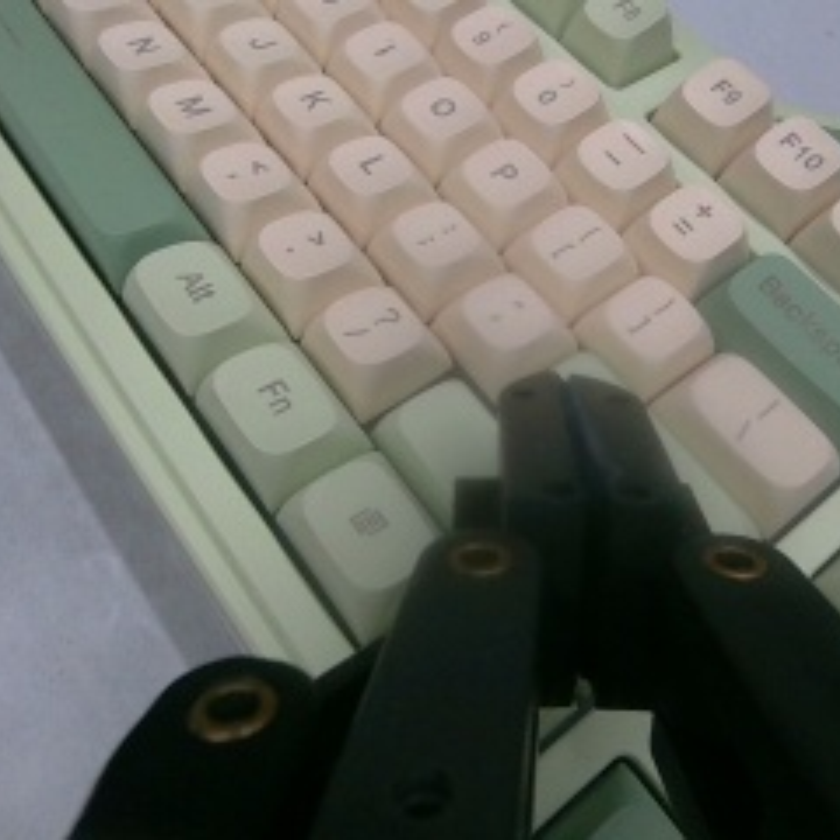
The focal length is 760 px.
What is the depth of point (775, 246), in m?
0.14
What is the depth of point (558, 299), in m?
0.13
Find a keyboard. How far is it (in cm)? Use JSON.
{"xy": [344, 211], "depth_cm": 13.1}
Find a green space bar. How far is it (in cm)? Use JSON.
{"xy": [120, 208], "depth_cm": 12.2}
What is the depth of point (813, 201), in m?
0.14
